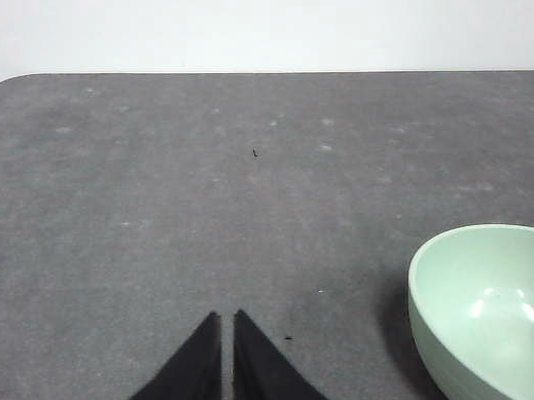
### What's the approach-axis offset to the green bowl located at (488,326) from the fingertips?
12.4 cm

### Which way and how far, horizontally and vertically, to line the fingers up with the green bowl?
right: 14.8 cm, then down: 8.4 cm

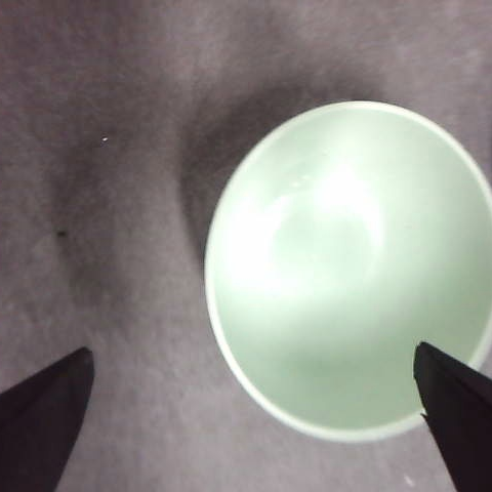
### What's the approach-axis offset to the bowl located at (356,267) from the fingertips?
11.8 cm

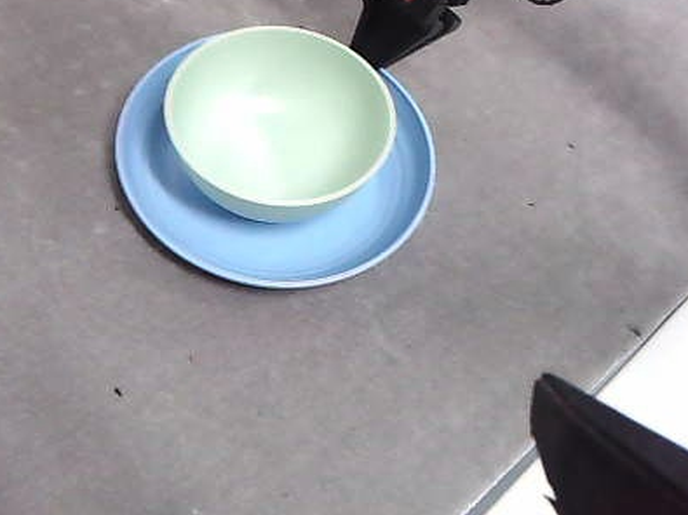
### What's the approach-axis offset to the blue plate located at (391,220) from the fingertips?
36.0 cm

